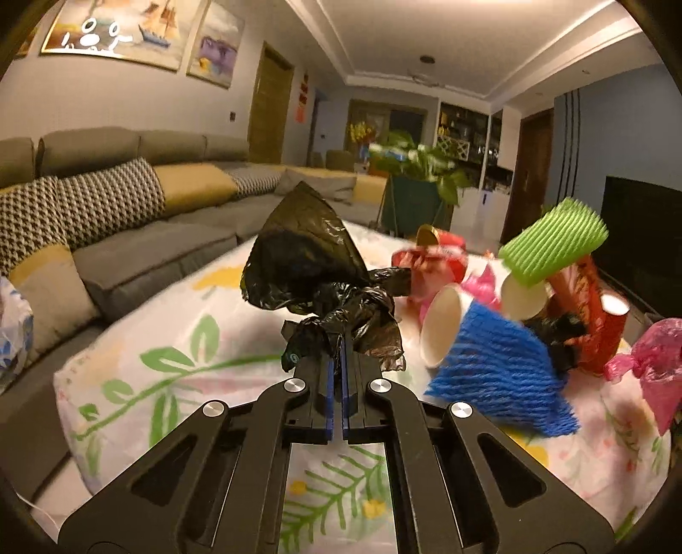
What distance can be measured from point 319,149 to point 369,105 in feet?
4.536

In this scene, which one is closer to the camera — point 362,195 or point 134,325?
point 134,325

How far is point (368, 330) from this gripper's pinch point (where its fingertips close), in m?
0.019

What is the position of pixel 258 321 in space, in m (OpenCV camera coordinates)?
(-0.072, 0.043, 0.219)

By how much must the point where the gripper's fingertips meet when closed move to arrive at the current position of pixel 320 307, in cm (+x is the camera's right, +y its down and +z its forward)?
(-1.1, -1.3, 2.8)

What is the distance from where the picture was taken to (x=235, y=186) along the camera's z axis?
1633 millimetres

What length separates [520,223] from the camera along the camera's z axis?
3.286 metres

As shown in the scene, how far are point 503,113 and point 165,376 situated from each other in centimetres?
511.0

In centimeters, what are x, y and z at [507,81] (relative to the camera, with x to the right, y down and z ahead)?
(254.1, -287.8, 249.6)

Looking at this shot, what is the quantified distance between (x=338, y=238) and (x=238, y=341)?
0.382ft

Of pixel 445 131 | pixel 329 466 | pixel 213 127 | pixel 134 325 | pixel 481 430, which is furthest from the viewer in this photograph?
pixel 445 131

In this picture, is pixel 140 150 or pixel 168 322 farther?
pixel 140 150

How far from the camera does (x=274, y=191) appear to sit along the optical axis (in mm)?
2096

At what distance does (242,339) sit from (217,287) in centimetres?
9.5

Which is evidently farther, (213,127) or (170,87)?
(213,127)

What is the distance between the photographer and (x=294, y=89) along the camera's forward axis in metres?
3.070

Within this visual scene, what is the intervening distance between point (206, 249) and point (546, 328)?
91.6 cm

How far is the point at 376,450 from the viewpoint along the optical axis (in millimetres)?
132

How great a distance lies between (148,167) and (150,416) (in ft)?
4.334

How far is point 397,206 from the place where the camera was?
65.6 cm

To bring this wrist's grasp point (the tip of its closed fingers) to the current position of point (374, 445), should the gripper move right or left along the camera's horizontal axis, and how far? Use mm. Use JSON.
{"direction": "right", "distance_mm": 22}

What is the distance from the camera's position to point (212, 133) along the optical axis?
1864 mm

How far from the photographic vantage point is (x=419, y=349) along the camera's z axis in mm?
228

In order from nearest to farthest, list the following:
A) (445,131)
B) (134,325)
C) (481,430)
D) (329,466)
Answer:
(481,430), (329,466), (134,325), (445,131)

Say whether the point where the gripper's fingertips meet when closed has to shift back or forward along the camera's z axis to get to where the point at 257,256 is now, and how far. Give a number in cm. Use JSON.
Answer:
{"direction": "forward", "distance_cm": 3.6}

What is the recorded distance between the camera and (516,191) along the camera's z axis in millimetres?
3467

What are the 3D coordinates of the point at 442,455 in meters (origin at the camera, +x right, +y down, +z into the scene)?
(0.032, 0.057, 0.061)
